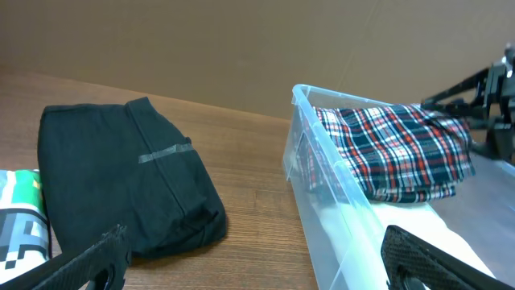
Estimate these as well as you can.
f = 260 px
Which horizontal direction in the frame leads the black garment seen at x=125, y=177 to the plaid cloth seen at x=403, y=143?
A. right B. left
A

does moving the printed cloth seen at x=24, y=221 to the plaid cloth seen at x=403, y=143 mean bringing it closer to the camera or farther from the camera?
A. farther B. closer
A

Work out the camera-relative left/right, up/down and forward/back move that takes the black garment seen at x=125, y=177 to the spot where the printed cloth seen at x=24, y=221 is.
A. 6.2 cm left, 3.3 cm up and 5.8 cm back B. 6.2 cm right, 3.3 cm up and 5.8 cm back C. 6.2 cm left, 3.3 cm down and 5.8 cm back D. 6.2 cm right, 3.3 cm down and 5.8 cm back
C

